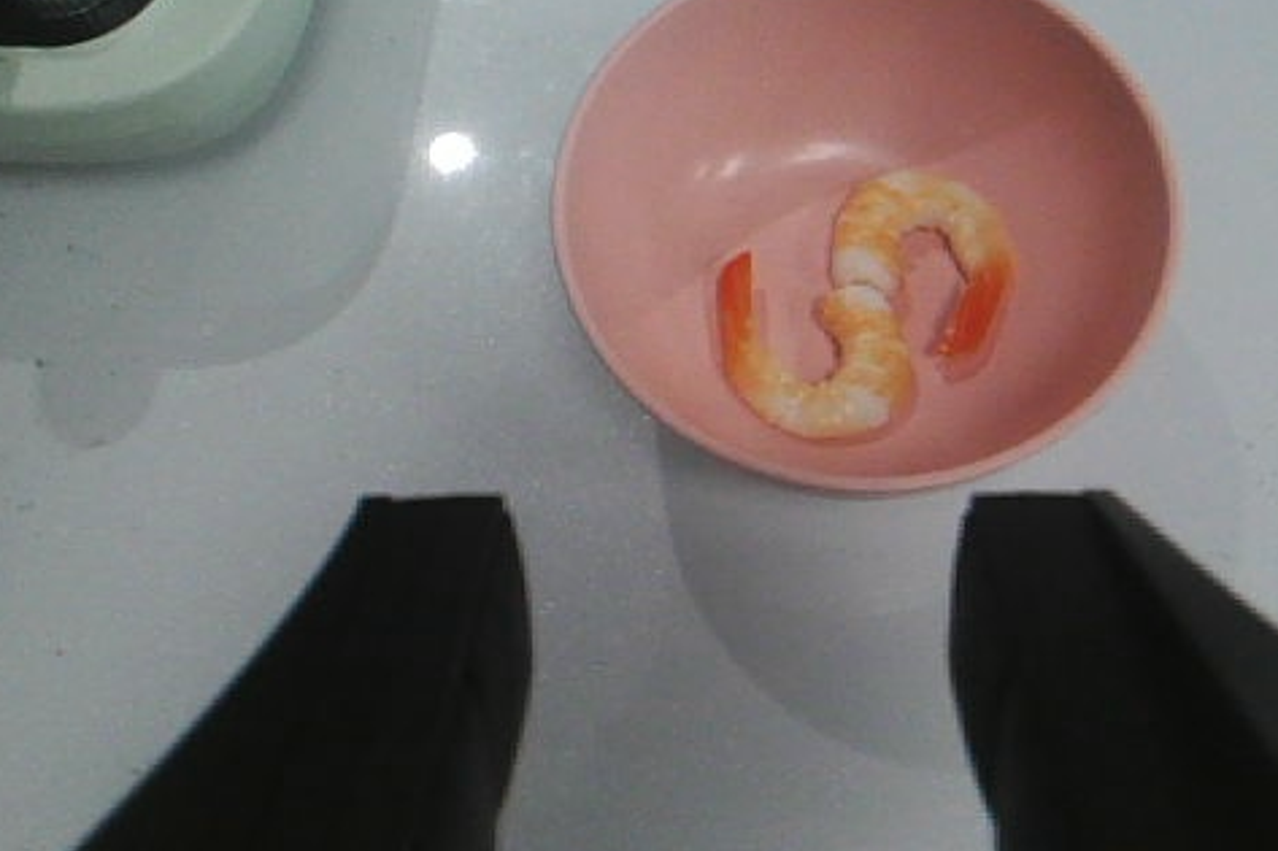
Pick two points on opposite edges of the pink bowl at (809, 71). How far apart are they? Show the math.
Real size ≈ 12.9 cm
Edge pixels: (555, 218), (1176, 218)
Size in the image = 1176 - 555 = 621 px
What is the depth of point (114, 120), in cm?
32.0
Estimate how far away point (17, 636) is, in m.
0.309
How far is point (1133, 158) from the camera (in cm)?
28.8
